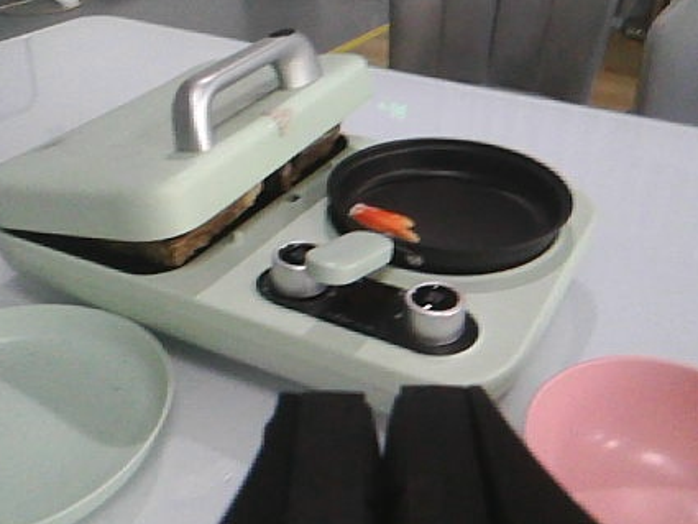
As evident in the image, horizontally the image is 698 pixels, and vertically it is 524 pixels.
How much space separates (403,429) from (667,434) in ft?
1.174

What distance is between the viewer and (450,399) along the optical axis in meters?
0.109

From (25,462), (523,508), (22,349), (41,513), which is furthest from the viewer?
(22,349)

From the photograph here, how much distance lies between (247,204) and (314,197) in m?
0.057

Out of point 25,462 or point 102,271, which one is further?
point 102,271

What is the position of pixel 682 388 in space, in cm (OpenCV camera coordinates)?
(17.0, 6.4, 41.6)

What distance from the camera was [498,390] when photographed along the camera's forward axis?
40.8 cm

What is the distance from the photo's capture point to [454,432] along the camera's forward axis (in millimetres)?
103

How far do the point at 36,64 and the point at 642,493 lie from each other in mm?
846

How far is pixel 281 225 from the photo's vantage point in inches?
20.76

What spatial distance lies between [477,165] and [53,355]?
0.318 m

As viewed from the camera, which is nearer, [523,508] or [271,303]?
[523,508]

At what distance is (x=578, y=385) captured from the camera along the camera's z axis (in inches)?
16.53

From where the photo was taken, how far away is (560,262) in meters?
0.496

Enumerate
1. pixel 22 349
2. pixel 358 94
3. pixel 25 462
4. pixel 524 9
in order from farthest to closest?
pixel 524 9 → pixel 358 94 → pixel 22 349 → pixel 25 462

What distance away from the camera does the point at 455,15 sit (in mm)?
1762

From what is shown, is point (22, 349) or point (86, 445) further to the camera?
point (22, 349)

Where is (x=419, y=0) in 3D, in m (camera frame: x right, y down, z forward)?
(0.151, -0.557, 1.707)

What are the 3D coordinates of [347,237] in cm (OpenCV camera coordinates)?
(-0.1, -1.4, 44.7)

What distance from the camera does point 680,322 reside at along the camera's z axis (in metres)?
0.546

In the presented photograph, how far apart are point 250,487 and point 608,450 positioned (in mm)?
364

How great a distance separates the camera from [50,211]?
484mm

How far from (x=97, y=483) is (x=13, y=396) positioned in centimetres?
9.1
